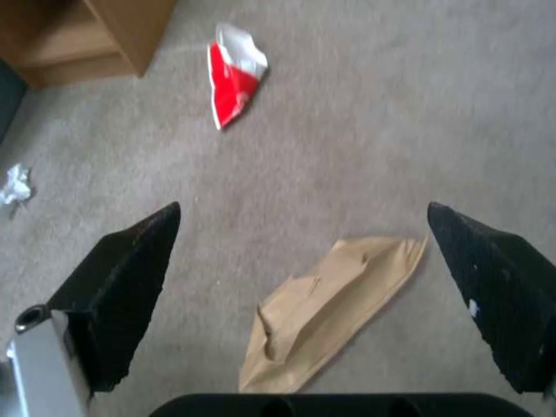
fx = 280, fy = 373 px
Operator: is there a brown paper scrap here
Return JSON.
Robot: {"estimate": true}
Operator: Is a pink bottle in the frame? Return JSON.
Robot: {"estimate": false}
Operator: Can you see a crushed red-and-white cup? Return JSON.
Robot: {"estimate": true}
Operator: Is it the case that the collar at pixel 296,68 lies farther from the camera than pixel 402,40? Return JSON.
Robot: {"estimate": null}
Operator: Is the gap between the camera and pixel 402,284 smaller than 10 centimetres? Return JSON.
Robot: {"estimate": false}
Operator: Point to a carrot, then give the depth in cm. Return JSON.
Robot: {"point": null, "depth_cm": null}
